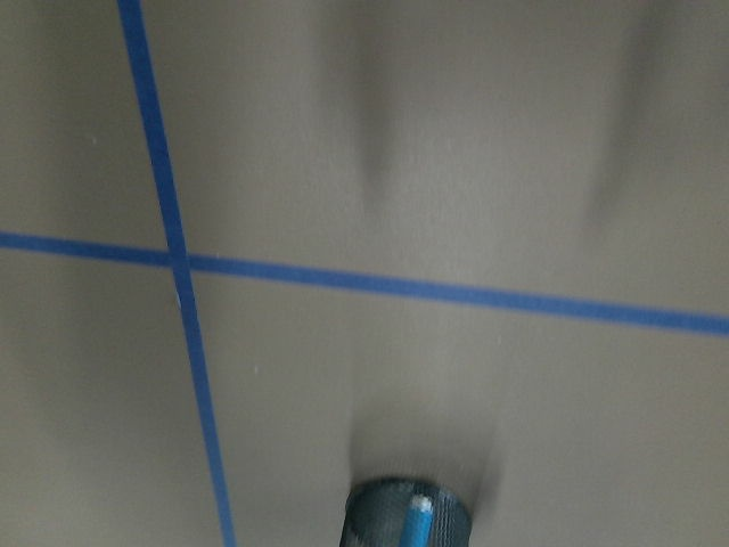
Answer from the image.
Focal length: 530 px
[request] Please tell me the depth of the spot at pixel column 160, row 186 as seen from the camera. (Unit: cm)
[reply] Depth: 25.9 cm.
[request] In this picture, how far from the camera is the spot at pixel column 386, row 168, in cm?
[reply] 23.8 cm.
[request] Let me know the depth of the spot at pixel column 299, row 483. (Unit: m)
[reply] The camera is 0.366 m from the spot at pixel column 299, row 483.
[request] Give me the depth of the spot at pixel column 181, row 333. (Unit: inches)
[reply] Estimated at 12.2 in.
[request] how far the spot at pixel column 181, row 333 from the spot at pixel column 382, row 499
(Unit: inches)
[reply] It comes to 6.3 in.
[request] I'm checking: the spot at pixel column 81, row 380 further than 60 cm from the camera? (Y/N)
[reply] N
